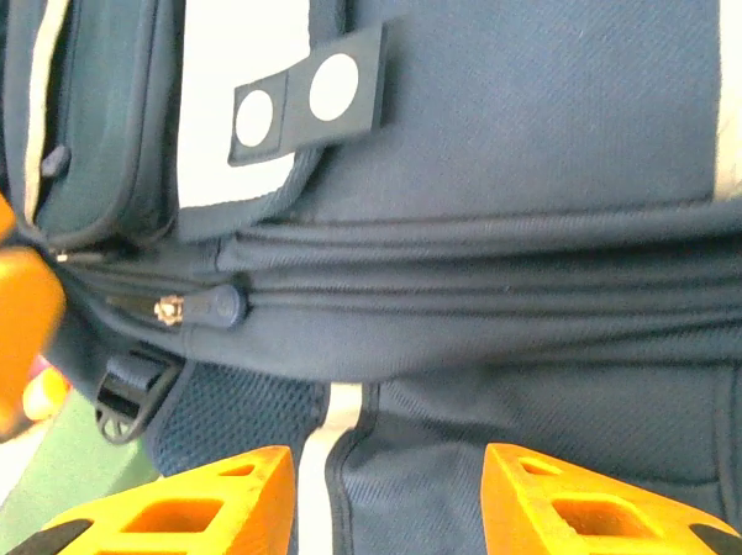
Question: To center the gripper on the bag seen at 512,148, go left or right?
Answer: right

Question: As viewed from the wrist camera, by how much is the bag seen at 512,148 above or below the gripper's line? No need to be exact.
Answer: up 0.05 m

Question: What is the projected distance from the fingertips to the bag seen at 512,148 along the approach direction? No need to be exact.
Answer: about 0.03 m

